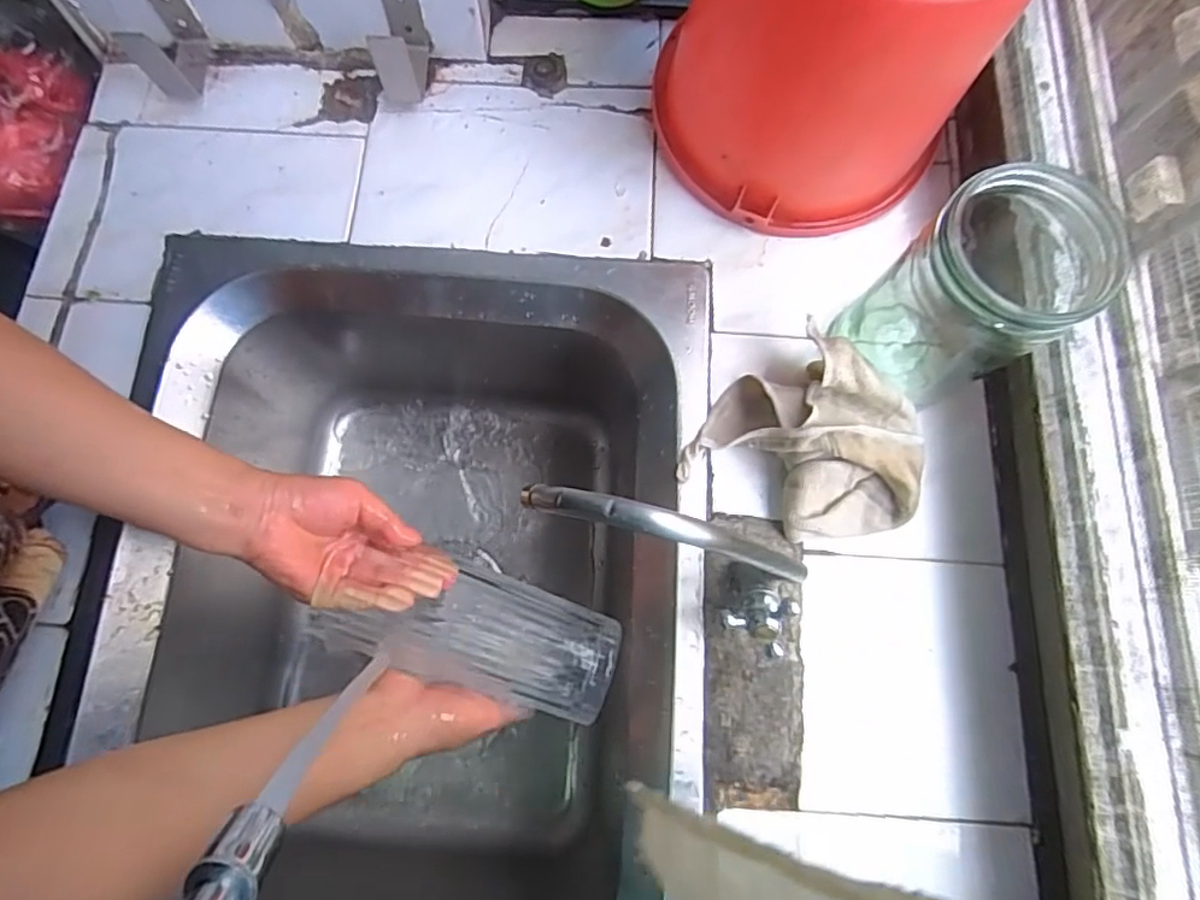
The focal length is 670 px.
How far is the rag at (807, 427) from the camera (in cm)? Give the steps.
Edges: (719, 396), (918, 509)
True span ≈ 14.6 cm
Span in pixels = √((918 - 719)² + (509 - 396)²) = 229 px
Distance from the camera = focal length × true span / span in pixels = 670 × 14.6 / 229 = 42.7 cm
